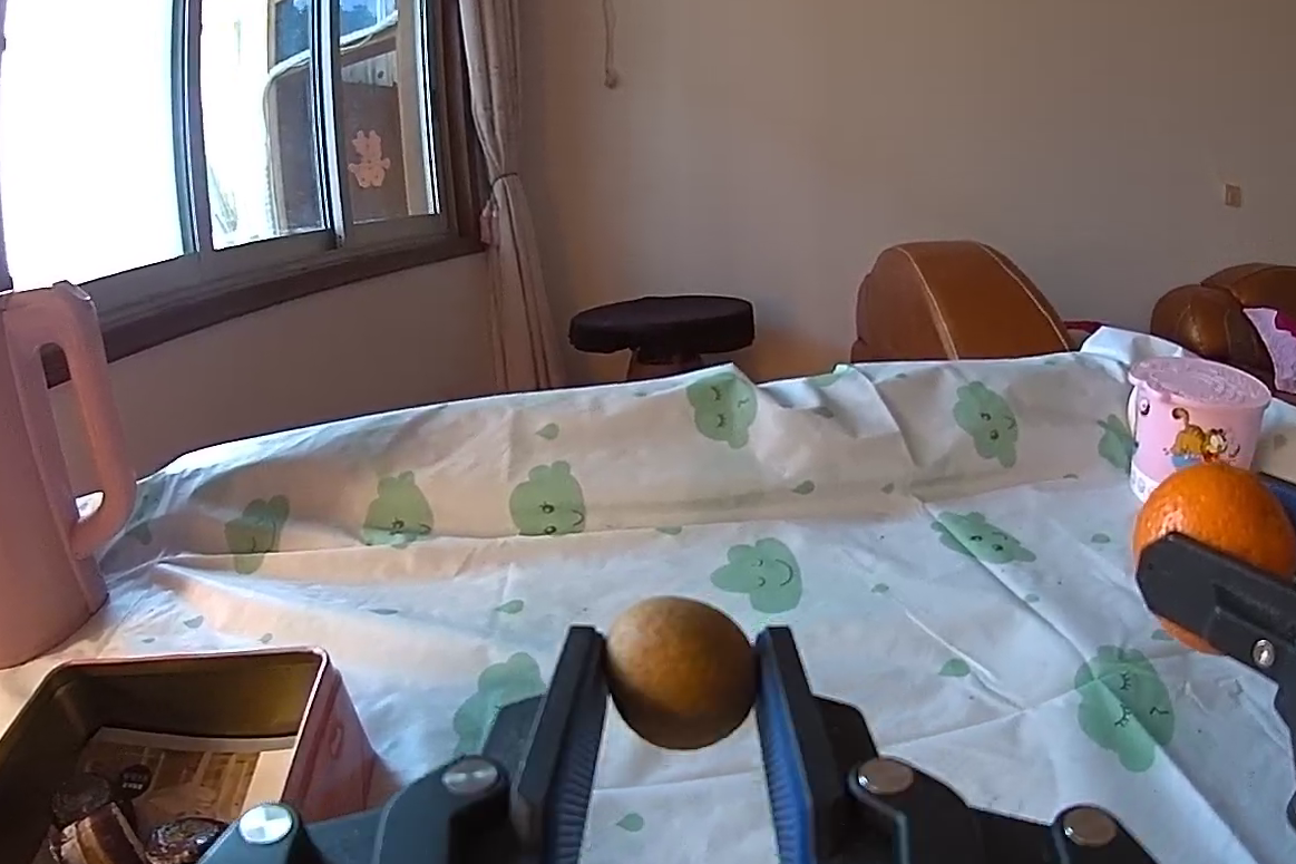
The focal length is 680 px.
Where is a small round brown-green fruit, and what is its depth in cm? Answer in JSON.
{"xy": [682, 660], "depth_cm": 10.4}
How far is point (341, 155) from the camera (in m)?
1.543
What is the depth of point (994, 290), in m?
1.266
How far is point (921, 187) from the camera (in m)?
2.180
